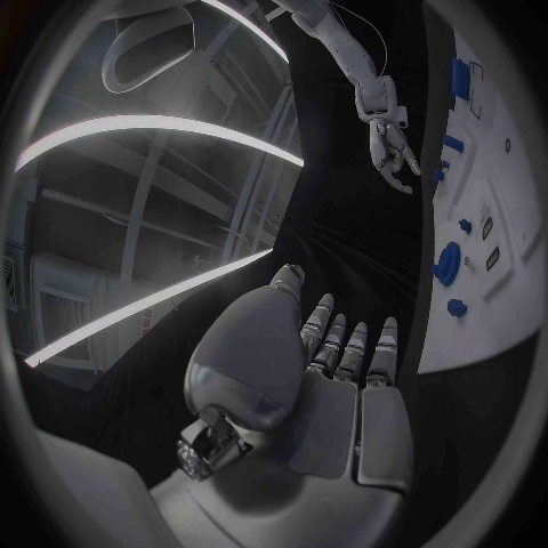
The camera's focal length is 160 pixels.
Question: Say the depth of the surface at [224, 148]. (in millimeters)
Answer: The distance from the camera to the surface at [224, 148] is 2037 mm.

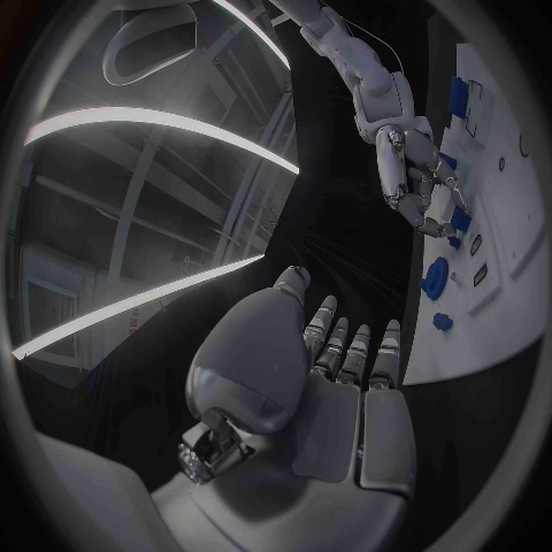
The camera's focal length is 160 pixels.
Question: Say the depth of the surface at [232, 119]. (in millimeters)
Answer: The distance from the camera to the surface at [232, 119] is 1910 mm.

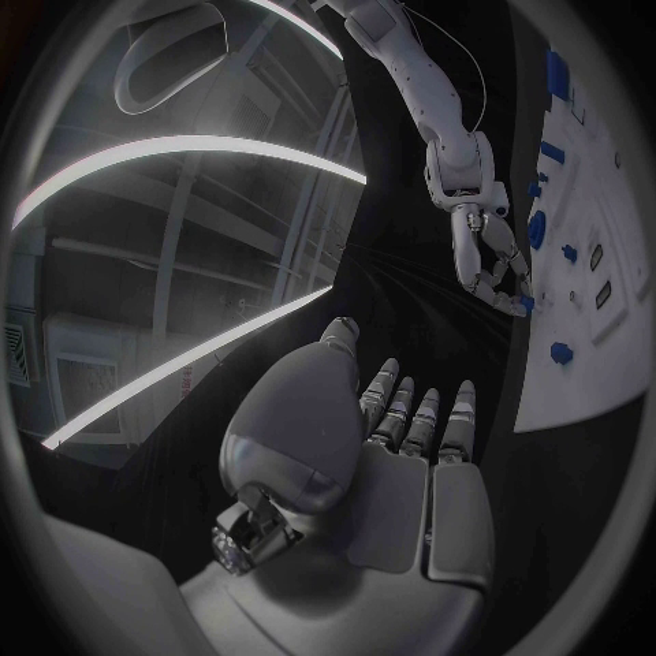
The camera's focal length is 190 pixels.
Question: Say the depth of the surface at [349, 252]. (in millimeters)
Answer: The distance from the camera to the surface at [349, 252] is 1429 mm.

